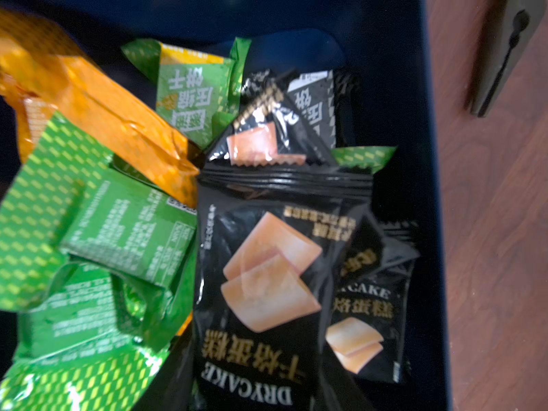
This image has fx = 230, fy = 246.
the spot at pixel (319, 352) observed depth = 6.7 cm
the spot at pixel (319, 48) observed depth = 12.4 cm
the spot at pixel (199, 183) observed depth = 7.3 cm
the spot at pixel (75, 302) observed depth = 8.6 cm
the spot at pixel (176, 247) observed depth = 9.1 cm
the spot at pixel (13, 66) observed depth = 7.3 cm
